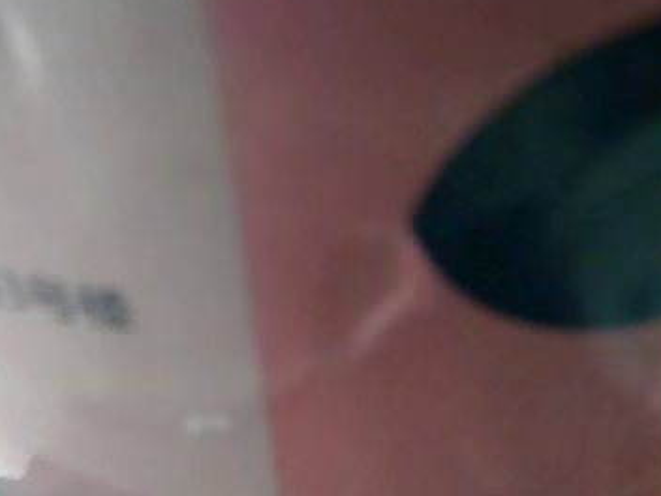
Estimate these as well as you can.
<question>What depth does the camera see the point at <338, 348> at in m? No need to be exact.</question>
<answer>Somewhere near 0.04 m.</answer>
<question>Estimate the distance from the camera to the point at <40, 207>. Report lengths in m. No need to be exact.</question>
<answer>It's 0.04 m away.</answer>
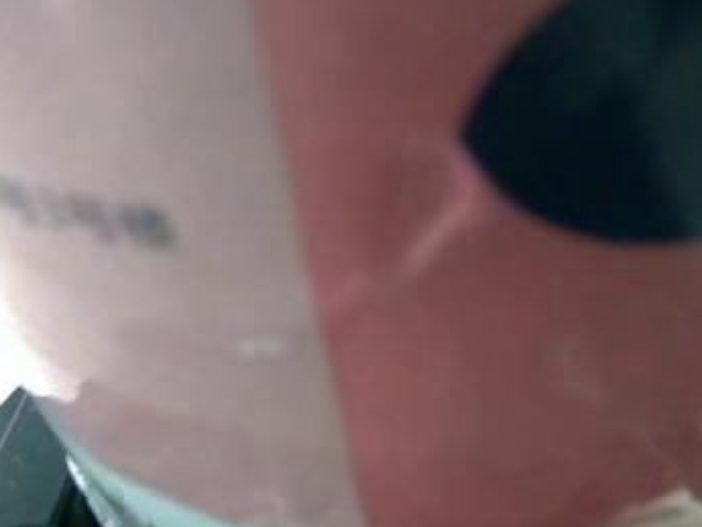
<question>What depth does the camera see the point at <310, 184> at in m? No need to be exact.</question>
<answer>Somewhere near 0.04 m.</answer>
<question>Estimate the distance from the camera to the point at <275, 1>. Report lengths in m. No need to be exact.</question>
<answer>It's 0.04 m away.</answer>
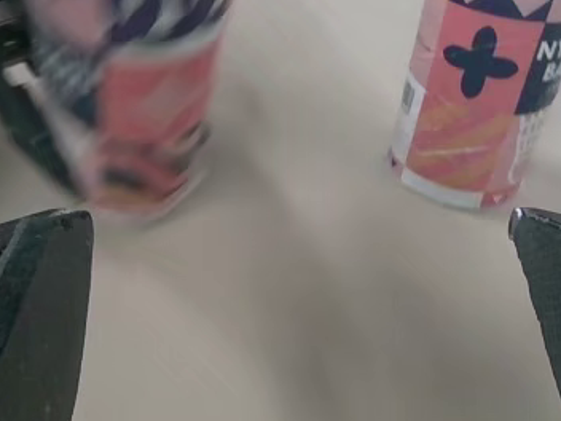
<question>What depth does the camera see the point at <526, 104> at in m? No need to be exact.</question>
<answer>Somewhere near 0.26 m.</answer>
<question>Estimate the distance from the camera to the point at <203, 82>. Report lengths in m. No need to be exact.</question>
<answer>It's 0.20 m away.</answer>
